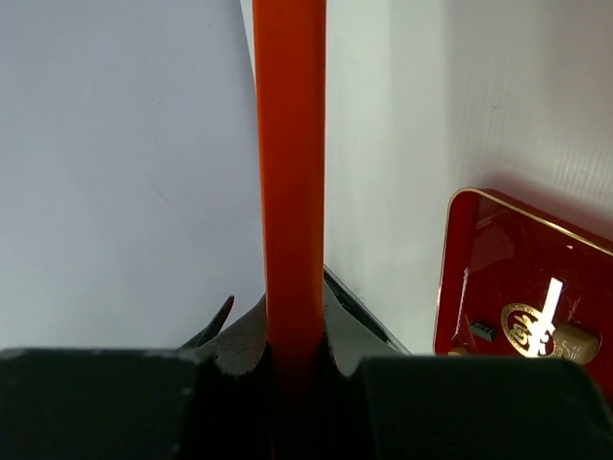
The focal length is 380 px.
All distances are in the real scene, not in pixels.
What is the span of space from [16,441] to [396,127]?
38.3 cm

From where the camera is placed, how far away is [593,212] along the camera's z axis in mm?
236

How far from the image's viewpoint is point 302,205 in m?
0.073

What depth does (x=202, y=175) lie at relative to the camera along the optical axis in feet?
2.498

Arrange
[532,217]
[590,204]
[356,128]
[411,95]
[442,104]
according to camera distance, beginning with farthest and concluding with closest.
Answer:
[356,128]
[411,95]
[442,104]
[532,217]
[590,204]

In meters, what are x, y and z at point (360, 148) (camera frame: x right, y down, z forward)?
(0.063, -0.096, 0.450)

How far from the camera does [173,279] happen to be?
0.848m

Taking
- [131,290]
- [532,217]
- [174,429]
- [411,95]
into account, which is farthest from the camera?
[131,290]

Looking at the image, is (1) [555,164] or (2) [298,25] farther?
(1) [555,164]

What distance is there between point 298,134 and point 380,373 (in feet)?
0.151

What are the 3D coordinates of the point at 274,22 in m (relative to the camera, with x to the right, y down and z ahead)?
(-0.005, -0.035, 0.064)

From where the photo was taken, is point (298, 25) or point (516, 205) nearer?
point (298, 25)

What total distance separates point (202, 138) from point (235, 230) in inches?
8.93

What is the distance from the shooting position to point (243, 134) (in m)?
0.761

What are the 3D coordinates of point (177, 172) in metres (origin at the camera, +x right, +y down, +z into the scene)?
(-0.248, -0.110, 0.734)

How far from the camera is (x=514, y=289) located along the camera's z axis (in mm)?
314

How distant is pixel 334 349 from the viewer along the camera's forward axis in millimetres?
74

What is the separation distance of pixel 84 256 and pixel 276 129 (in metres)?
0.779

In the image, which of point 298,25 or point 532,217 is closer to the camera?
point 298,25

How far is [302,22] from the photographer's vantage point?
63mm

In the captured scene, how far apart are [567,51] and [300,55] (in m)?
0.224

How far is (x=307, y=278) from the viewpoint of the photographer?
0.078 metres

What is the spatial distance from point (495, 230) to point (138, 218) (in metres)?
0.647
